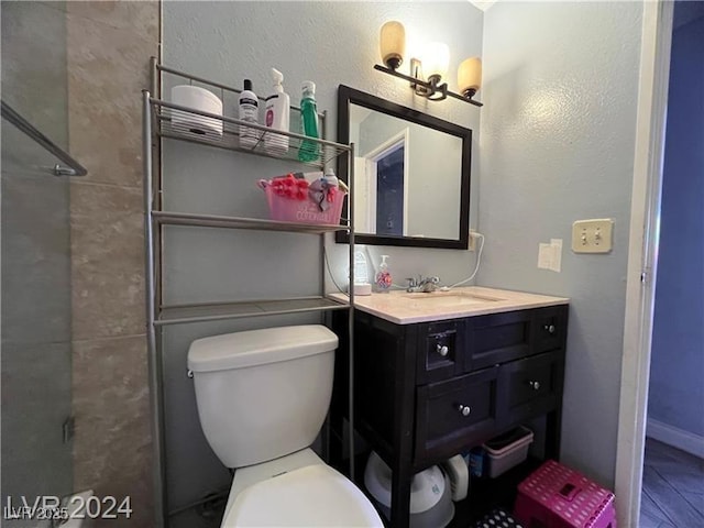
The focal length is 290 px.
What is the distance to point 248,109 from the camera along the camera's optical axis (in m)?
0.89

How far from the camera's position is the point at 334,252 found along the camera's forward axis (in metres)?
1.20

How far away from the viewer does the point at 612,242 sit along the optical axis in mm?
1095

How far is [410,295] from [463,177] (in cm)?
72

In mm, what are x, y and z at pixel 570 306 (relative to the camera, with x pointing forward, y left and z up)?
(1220, -917, -178)

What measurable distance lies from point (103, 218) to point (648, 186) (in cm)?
175

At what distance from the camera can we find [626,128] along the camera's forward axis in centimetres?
107

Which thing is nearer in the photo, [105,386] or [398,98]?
[105,386]

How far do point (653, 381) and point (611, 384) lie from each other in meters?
1.01

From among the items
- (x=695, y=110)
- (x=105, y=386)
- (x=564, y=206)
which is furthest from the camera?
(x=695, y=110)

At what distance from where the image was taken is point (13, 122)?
60cm

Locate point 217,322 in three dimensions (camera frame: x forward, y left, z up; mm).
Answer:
(998, 463, -202)

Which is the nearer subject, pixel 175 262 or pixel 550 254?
pixel 175 262

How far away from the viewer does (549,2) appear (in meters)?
1.31

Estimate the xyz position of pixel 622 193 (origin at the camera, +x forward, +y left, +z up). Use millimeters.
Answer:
(1079, -1003, 264)

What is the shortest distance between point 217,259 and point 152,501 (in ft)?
2.57

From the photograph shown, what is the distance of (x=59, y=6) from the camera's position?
2.52ft

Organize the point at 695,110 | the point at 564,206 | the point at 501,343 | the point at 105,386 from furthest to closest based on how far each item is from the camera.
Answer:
the point at 695,110 > the point at 564,206 > the point at 501,343 > the point at 105,386

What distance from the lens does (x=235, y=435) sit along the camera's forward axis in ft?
2.68

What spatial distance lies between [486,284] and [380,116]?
1.01m

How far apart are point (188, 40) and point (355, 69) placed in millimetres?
624

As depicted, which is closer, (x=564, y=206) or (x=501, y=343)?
(x=501, y=343)

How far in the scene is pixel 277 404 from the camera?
859mm
